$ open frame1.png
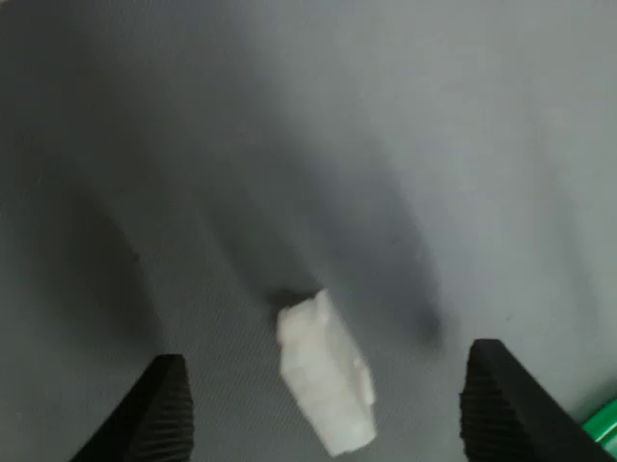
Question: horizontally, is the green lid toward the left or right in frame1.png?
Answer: Right

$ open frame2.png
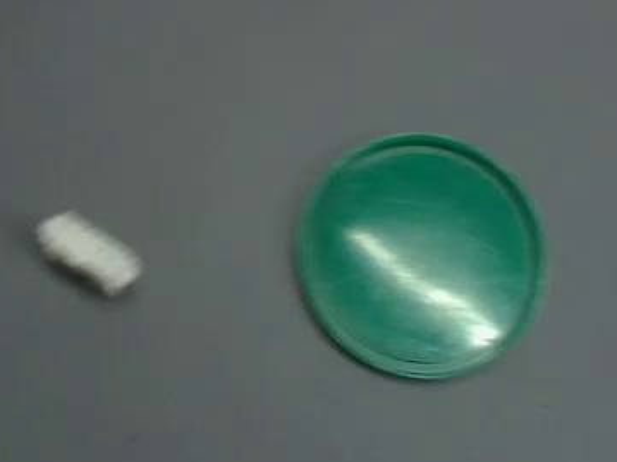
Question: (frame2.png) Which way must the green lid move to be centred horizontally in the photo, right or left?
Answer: Left

